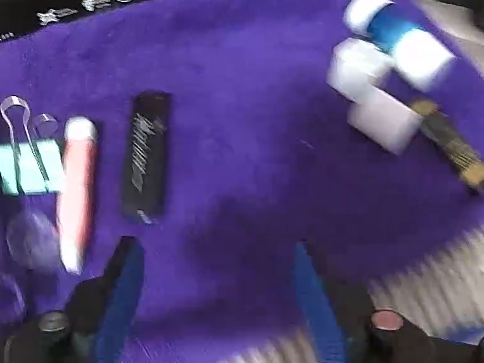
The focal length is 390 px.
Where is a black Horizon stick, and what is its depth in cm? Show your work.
Pixel: (146, 156)
Edge pixels: (124, 155), (168, 159)
Span in the image = √((168 − 124)² + (159 − 155)²) = 44 px
Actual span ≈ 2.4 cm
Distance from the camera = focal length × actual span ÷ span in the image = 390 × 2.4 ÷ 44 = 21.3 cm
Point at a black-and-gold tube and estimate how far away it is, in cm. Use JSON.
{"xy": [457, 145], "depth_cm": 21.0}
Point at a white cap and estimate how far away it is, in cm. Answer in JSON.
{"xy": [384, 120], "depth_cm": 20.7}
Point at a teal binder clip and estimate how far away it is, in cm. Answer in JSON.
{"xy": [27, 167], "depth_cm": 20.0}
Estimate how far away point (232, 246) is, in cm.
18.9
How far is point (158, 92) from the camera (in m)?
0.231
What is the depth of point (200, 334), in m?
0.164
